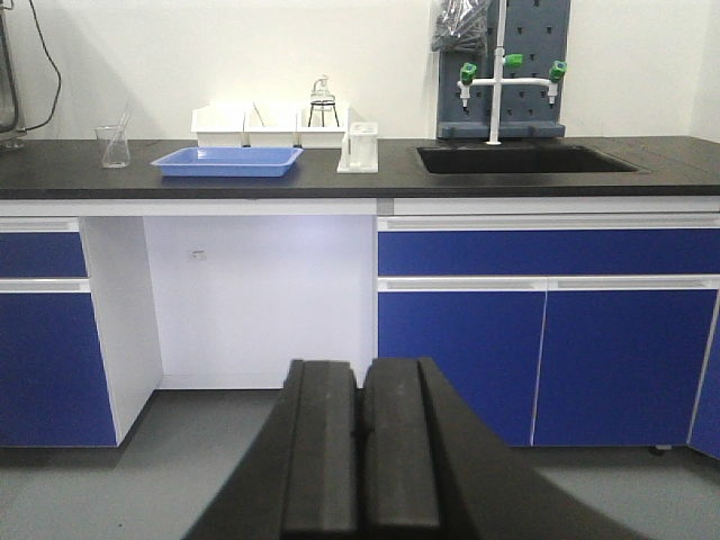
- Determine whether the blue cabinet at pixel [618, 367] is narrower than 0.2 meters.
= No
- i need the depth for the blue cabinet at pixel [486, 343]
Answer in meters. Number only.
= 1.338
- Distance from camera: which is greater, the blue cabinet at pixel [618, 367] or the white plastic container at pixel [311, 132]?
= white plastic container
